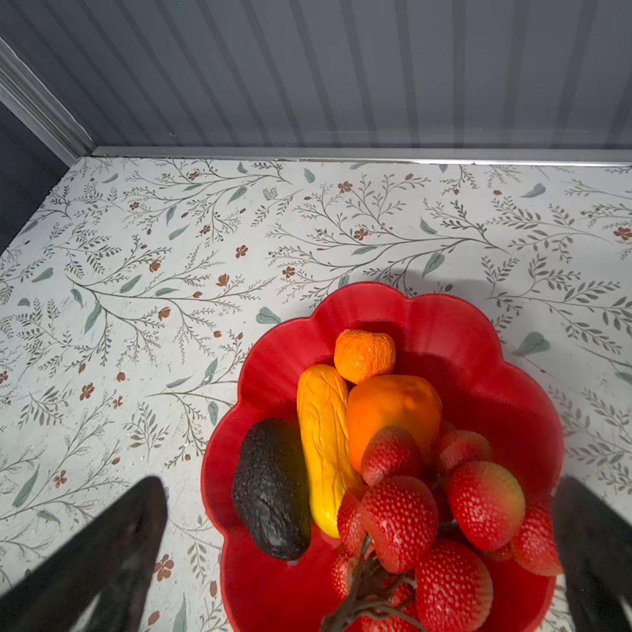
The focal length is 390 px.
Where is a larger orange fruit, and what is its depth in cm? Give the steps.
Position in the image: (389, 414)
Endpoints: (346, 427), (441, 414)
Size in the image = √((441 - 346)² + (427 - 414)²) = 96 px
Real size ≈ 6.7 cm
Distance = focal length · real size / size in the image = 390 · 6.7 / 96 = 27.2 cm
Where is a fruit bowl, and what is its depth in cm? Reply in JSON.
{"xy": [455, 325], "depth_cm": 31.8}
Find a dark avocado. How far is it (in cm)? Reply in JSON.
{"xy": [269, 491], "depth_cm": 26.4}
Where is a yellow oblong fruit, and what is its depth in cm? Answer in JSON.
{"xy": [324, 438], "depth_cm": 29.1}
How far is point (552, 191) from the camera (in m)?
0.410
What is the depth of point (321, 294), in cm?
40.9
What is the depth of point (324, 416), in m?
0.298
